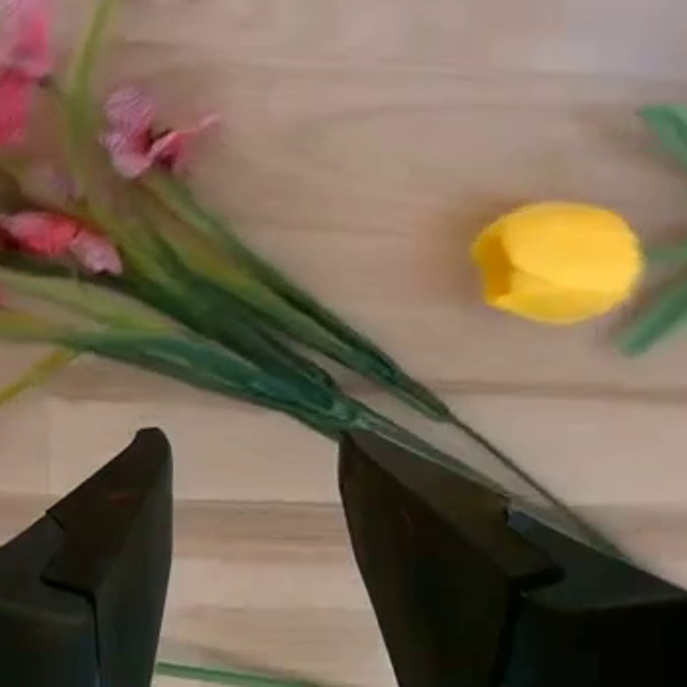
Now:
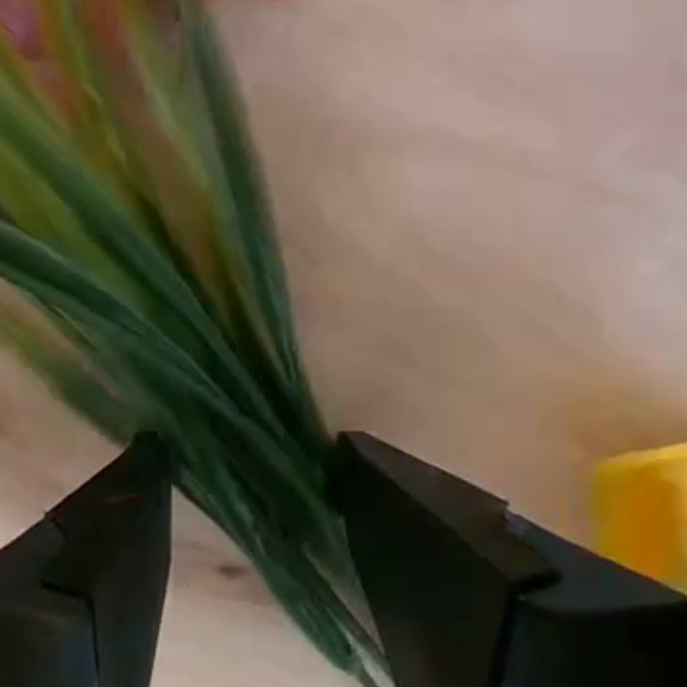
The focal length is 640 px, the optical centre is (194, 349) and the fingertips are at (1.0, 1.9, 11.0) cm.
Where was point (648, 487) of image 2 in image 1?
[494, 253]
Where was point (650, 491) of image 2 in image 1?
[496, 255]
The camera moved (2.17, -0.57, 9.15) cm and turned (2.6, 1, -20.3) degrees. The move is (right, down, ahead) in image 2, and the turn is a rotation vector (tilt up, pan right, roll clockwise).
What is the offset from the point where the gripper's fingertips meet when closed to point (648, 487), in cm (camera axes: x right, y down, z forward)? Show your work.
Match in image 1: (494, 253)
Lens distortion: small
Corrected for the turn = (494, 253) rotated by (-2.6, -1, 20.3) degrees = (490, 389)
Shift in x = 490 - 648 = -158 px
Pixels from centre = 490 - 194 = 296 px
Depth = (focal length · move right - pixels from centre · move ahead) / shift = (640 · 2.17 - 296 · 9.15) / (-158) = (1388.8 - 2708.4) / (-158) = -1319.6 / (-158) = 8.4 cm
Right of the camera = (x - centre x) · depth / focal length = (648 - 194) · 8.4 / 640 = 6.0 cm
Down from the camera = (y - centre y) · depth / focal length = (487 - 349) · 8.4 / 640 = 1.8 cm
From the fingertips = (right, down, depth) - fingertips = (6.0, 1.8, 8.4) - (1.0, 1.9, 11.0) = (5.0, -0.1, -2.6) cm
Would the fingertips close on that exact spot? no
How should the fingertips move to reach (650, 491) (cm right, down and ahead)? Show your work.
Match in image 1: (496, 255)
Lens distortion: small
Corrected for the turn = (496, 255) rotated by (-2.6, -1, 20.3) degrees = (491, 392)
Shift in x = 491 - 650 = -159 px
Pixels from centre = 491 - 194 = 297 px
Depth = (focal length · move right - pixels from centre · move ahead) / shift = (640 · 2.17 - 297 · 9.15) / (-159) = (1388.8 - 2717.55) / (-159) = -1328.75 / (-159) = 8.4 cm
Right of the camera = (x - centre x) · depth / focal length = (650 - 194) · 8.4 / 640 = 6.0 cm
Down from the camera = (y - centre y) · depth / focal length = (491 - 349) · 8.4 / 640 = 1.9 cm
From the fingertips = (right, down, depth) - fingertips = (6.0, 1.9, 8.4) - (1.0, 1.9, 11.0) = (5.0, 0.0, -2.6) cm
Would the fingertips close on that exact spot? no
